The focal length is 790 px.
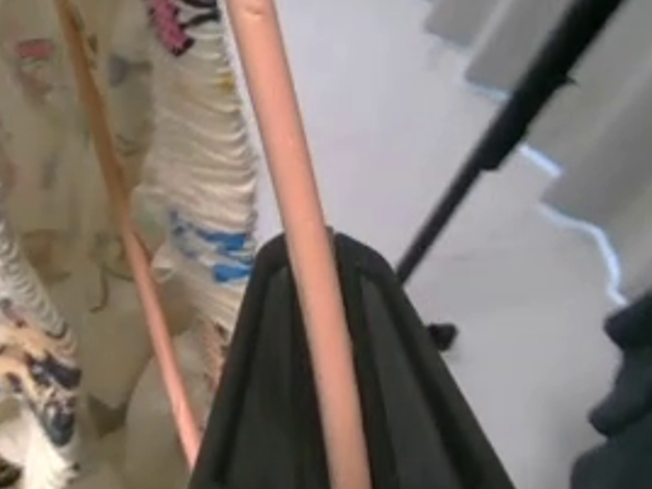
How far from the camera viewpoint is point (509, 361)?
1.372 metres

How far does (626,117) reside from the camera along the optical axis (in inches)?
59.23

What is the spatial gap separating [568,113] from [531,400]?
627 millimetres

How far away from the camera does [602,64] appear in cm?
156.2

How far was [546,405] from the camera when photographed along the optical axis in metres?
1.340

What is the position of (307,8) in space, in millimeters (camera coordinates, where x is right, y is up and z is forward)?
(-46, 531, 1794)

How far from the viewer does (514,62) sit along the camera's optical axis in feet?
5.720

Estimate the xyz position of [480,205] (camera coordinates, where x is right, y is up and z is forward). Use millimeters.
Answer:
(302, 75, 1595)

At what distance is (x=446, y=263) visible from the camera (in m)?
1.466

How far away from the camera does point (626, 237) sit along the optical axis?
158.6 centimetres

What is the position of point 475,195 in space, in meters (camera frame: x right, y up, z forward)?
(0.293, 0.095, 1.600)

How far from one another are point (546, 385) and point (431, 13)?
3.066ft

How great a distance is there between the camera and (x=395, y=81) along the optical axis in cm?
174.6

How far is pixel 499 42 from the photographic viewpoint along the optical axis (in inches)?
68.53
